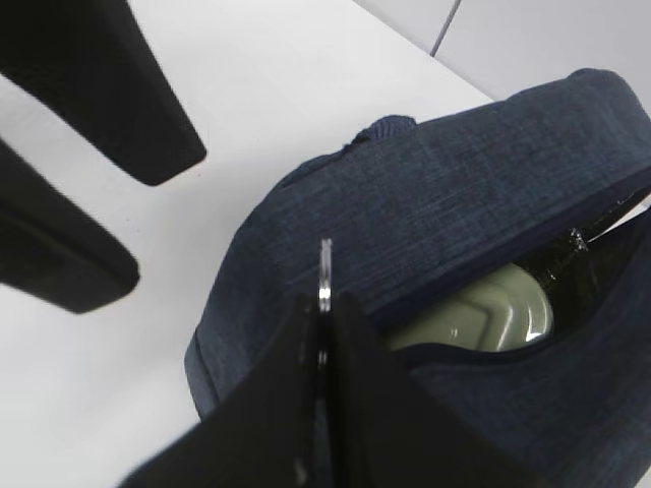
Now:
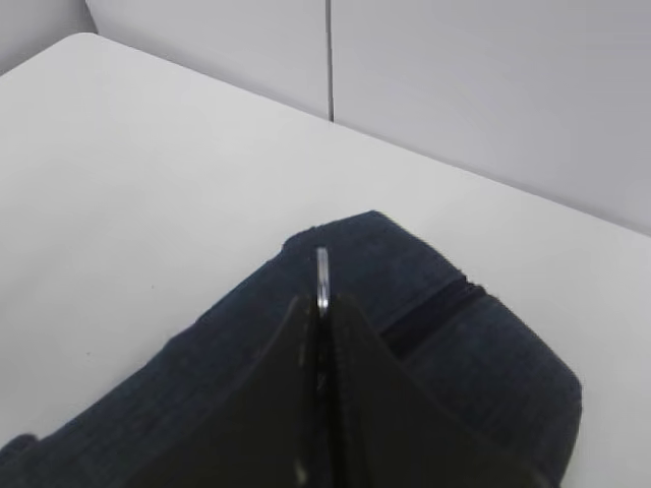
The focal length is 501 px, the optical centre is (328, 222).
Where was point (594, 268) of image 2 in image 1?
out of view
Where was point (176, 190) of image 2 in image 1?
[300, 56]
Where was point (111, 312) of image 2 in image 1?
[236, 143]
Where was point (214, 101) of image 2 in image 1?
out of view
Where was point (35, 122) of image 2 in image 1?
out of view
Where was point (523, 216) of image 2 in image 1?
hidden
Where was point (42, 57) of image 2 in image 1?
out of view
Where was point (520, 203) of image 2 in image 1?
hidden
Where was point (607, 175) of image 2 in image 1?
out of view
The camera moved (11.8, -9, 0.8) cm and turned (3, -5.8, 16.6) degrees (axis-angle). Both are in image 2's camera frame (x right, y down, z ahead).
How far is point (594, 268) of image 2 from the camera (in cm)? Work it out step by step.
Same point in image 1: out of view, so can't triangulate
Estimated depth ≈ 38.6 cm
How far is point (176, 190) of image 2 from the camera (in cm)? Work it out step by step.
Same point in image 1: (300, 56)
Lens distortion: small
With the camera's turn undone = (300, 56) rotated by (-3, 5.8, -16.6) degrees = (308, 92)
Disparity in x = 308 - 176 = 132 px
Pixels from centre = 308 - 328 = -20 px
Depth = (focal length · move right - pixels from centre · move ahead) / disparity = (501 · 11.8 - (-20) · 0.8) / 132 = (5911.8 - (-16)) / 132 = 5927.8 / 132 = 44.9 cm
